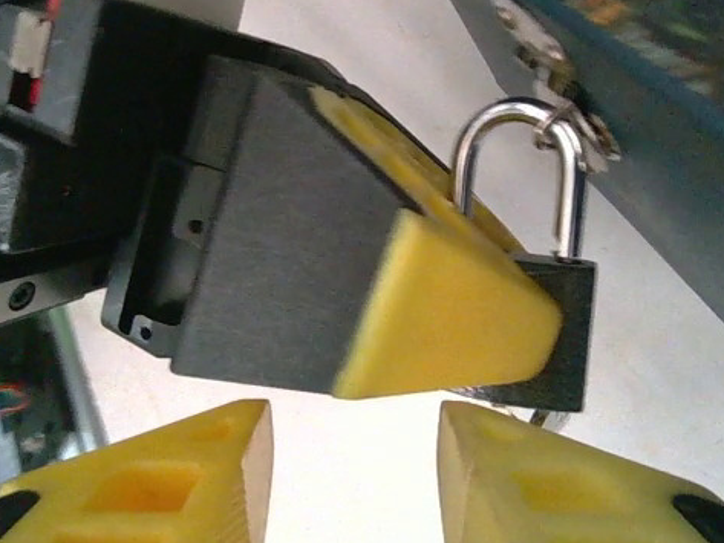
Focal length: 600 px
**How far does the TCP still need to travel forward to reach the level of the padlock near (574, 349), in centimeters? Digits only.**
2.0

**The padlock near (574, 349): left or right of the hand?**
right

